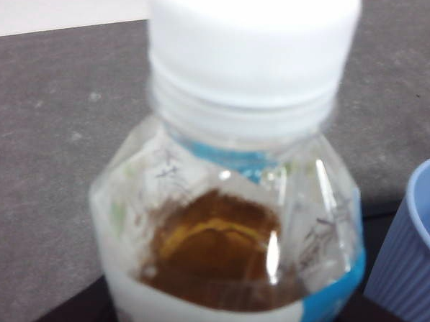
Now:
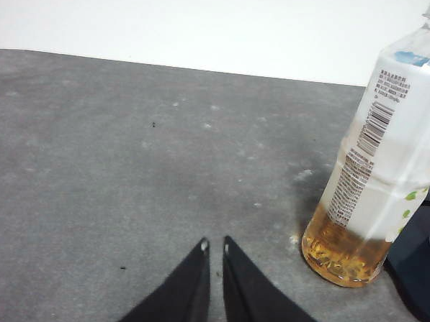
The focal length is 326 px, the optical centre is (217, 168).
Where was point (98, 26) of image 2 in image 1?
out of view
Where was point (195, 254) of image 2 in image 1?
on the gripper
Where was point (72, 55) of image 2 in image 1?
out of view
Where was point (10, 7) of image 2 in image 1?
out of view
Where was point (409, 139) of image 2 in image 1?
out of view
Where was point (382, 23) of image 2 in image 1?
out of view
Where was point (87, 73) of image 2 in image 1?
out of view
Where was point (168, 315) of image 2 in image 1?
on the gripper
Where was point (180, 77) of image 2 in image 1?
[60, 49]
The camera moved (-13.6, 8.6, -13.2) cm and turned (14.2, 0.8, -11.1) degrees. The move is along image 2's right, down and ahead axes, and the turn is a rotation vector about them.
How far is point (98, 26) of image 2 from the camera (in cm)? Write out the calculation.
Same point in image 1: out of view, so can't triangulate
Depth ≈ 63.2 cm
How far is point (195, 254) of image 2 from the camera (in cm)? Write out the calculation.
Same point in image 1: it moves with the camera, so can't triangulate
Depth ≈ 10.6 cm
